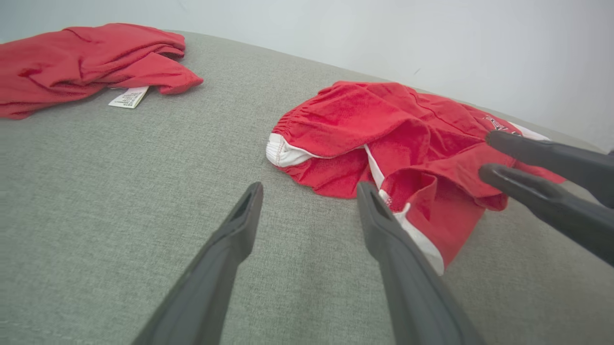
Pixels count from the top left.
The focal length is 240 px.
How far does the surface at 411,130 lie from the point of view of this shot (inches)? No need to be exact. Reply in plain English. Along the camera's viewing axis, the surface at 411,130 is 8 inches out.
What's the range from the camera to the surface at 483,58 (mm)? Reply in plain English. The z-distance from the camera to the surface at 483,58 is 558 millimetres.
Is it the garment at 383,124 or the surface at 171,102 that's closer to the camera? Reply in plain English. Between the garment at 383,124 and the surface at 171,102, the one that comes first in depth is the garment at 383,124.
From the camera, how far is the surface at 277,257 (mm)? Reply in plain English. The distance between the lens and the surface at 277,257 is 159 millimetres.
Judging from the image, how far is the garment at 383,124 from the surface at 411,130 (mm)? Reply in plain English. The garment at 383,124 and the surface at 411,130 sit about 32 millimetres from each other.
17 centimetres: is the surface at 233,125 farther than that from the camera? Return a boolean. True
